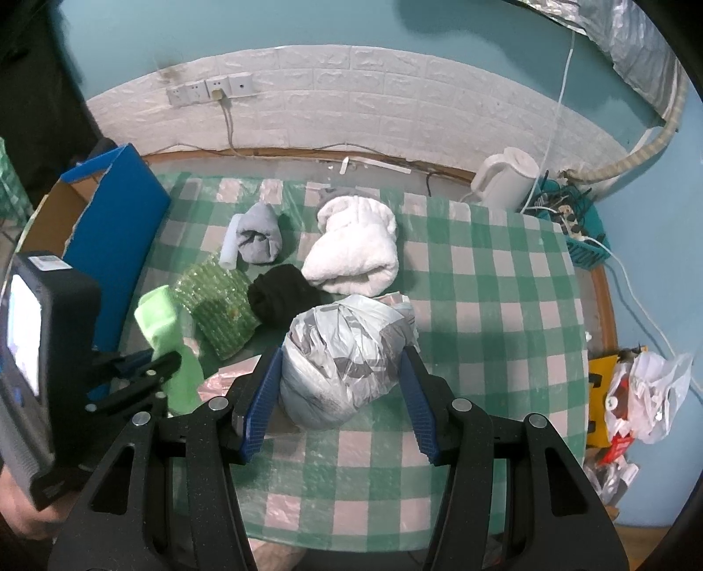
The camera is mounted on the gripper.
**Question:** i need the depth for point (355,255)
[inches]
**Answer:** 8.8 inches

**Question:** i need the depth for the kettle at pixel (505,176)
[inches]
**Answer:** 22.8 inches

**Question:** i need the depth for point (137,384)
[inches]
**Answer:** 5.3 inches

